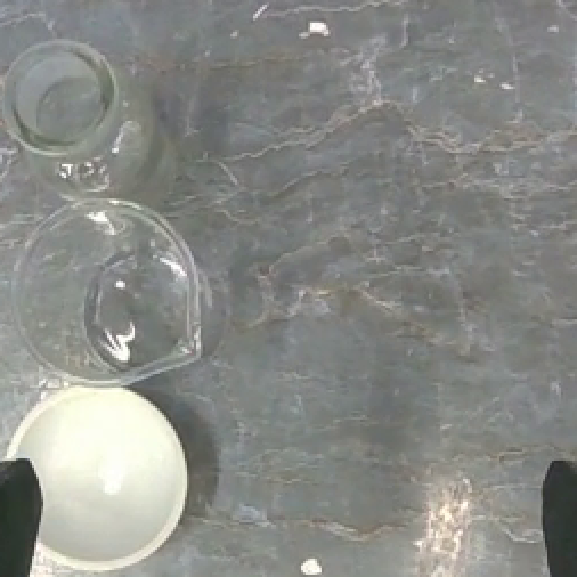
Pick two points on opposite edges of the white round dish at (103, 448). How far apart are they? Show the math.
Real span ≈ 6.5 cm
Opposite edges: (73, 388), (133, 565)
Span in pixels = √((133 - 73)² + (565 - 388)²) = 187 px
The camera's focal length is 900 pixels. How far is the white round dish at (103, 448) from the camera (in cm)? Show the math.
Depth = focal length · real span / span in pixels = 900 · 6.5 / 187 = 31.3 cm
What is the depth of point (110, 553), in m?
0.314
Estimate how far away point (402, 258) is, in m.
0.334
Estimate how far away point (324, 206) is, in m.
0.336
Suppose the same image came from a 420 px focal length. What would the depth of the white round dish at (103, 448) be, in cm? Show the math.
Depth = focal length · real span / span in pixels = 420 · 6.5 / 187 = 14.6 cm
